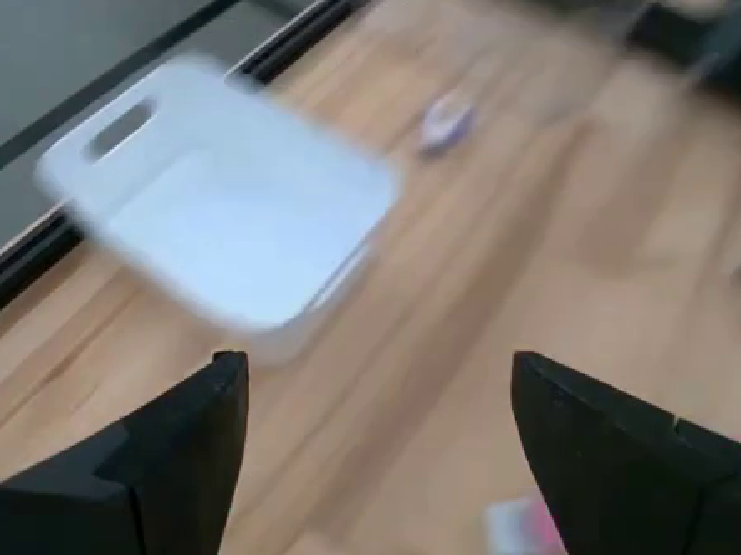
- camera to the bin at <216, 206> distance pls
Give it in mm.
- The depth is 413 mm.
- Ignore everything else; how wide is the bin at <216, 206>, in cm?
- It's about 14.1 cm across.
